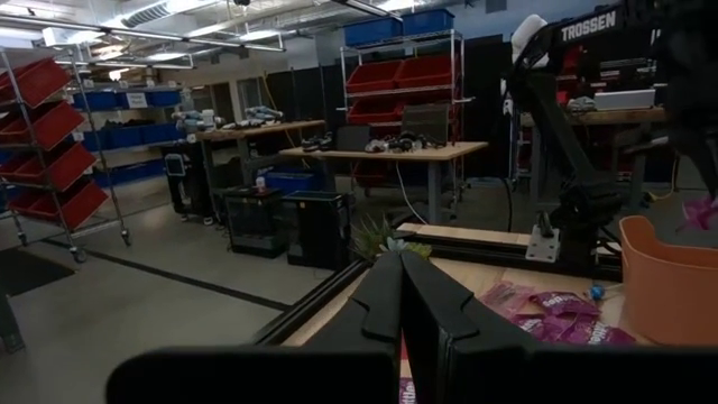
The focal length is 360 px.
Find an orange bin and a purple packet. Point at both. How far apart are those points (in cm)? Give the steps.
Orange bin: at (669, 271), depth ~ 40.3 cm
Purple packet: at (559, 303), depth ~ 52.7 cm
Gap in the image plane ~ 9.0 cm
Depth gap = 52.7 - 40.3 = 12.4 cm
Total distance = sqrt(gap in the image plane**2 + depth gap**2) = sqrt(9.0**2 + 12.4**2) = 15.3 cm
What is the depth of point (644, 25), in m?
0.461
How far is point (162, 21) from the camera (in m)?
4.905
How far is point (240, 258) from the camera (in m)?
2.995
